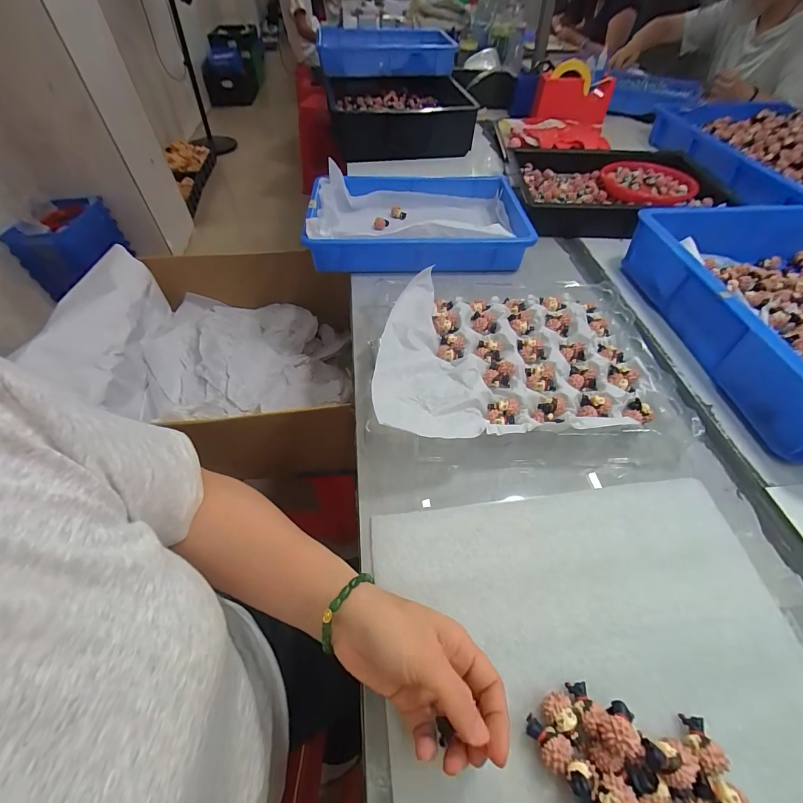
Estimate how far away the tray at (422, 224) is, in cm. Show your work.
Opposite edges: (305, 215), (538, 236)
True span: about 41.4 cm
Apparent span = sqrt((538 - 305)^2 + (236 - 215)^2) = 234 px
Focal length: about 370 px
Distance from the camera = focal length * true span / apparent span = 370 * 41.4 / 234 = 65.5 cm
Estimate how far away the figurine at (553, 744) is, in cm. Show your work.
Opposite edges: (525, 724), (572, 759)
True span: about 3.9 cm
Apparent span = sqrt((572 - 525)^2 + (759 - 724)^2) = 59 px
Distance from the camera = focal length * true span / apparent span = 370 * 3.9 / 59 = 24.5 cm
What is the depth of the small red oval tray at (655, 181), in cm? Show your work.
Opposite edges: (600, 181), (698, 187)
True span: about 19.8 cm
Apparent span = sqrt((698 - 600)^2 + (187 - 181)^2) = 98 px
Distance from the camera = focal length * true span / apparent span = 370 * 19.8 / 98 = 74.8 cm
